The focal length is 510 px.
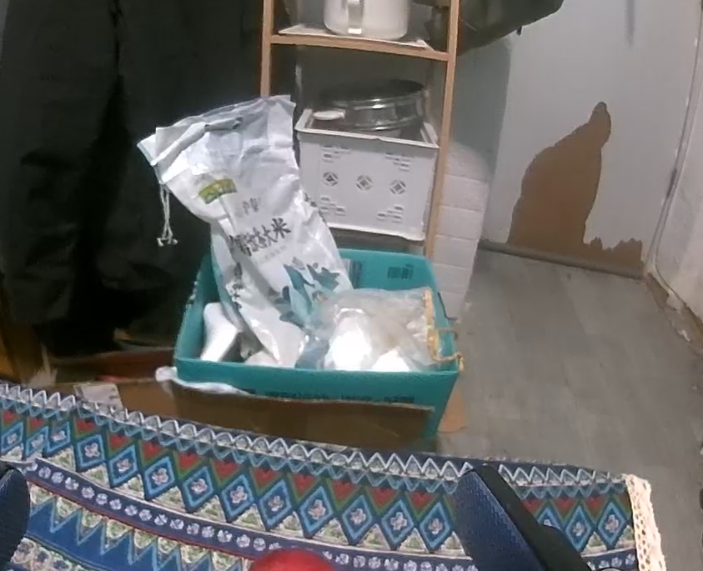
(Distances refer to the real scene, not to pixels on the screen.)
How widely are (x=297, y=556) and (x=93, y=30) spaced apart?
63.6 cm

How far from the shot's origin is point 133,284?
73.2cm

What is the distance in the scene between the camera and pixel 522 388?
1.160 metres

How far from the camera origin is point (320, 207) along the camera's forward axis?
2.720ft

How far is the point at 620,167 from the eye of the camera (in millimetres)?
1554

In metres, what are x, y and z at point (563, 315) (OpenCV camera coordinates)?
(0.642, 0.078, 1.457)

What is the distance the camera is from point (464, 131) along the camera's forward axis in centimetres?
108.0

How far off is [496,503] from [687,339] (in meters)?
1.734

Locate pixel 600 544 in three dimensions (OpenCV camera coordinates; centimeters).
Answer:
(24.7, 22.9, 39.8)

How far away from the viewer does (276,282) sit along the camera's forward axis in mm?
645

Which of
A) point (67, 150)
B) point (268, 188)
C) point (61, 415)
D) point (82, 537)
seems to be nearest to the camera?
point (82, 537)

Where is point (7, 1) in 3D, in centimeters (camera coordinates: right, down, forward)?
(-42.9, -39.9, 49.6)

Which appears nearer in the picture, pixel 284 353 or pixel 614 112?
pixel 284 353

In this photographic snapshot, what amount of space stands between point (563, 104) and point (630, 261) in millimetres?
641

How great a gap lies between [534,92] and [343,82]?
769 mm

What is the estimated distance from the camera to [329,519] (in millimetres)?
410

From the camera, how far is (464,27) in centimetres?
78.0

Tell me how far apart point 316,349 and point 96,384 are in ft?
1.394

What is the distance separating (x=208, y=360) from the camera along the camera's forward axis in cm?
58.2

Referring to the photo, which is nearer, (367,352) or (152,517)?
(152,517)

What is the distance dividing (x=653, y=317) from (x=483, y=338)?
72.0 centimetres

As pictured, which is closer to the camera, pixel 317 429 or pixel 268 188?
pixel 317 429

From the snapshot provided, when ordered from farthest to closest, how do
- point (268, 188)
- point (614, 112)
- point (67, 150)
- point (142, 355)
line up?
point (614, 112) → point (142, 355) → point (268, 188) → point (67, 150)
